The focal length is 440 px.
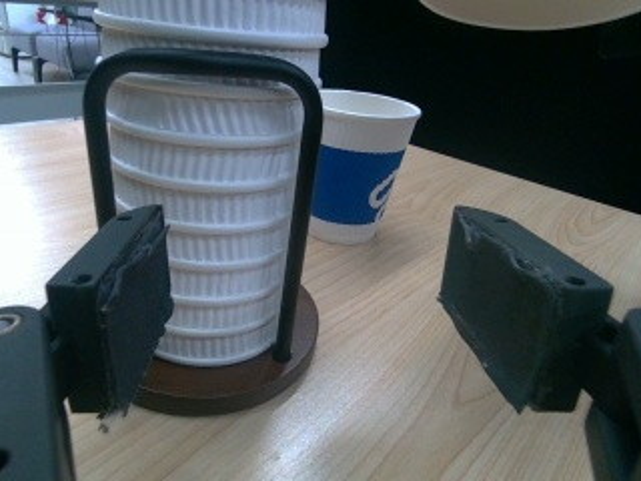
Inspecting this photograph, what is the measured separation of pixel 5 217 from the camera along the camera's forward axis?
0.892ft

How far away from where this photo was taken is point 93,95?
0.116 meters

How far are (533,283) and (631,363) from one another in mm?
19

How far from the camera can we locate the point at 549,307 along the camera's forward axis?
0.251ft

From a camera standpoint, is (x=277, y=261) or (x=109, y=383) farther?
(x=277, y=261)

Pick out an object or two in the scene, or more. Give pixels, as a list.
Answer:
- black wire holder [305,197]

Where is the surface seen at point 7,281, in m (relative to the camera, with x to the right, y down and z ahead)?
(-0.167, 0.022, 0.216)

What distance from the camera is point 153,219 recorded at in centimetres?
9.6

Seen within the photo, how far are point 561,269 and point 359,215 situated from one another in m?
0.215

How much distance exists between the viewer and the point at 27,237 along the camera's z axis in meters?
0.255

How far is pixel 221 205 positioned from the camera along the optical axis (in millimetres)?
142

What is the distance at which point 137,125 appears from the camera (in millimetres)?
130

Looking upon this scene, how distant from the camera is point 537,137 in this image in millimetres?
608

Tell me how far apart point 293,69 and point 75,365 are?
0.094 meters

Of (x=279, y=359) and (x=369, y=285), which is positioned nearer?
(x=279, y=359)

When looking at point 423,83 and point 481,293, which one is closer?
point 481,293

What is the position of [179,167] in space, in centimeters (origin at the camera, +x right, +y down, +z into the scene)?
(-4.5, -2.3, 13.4)
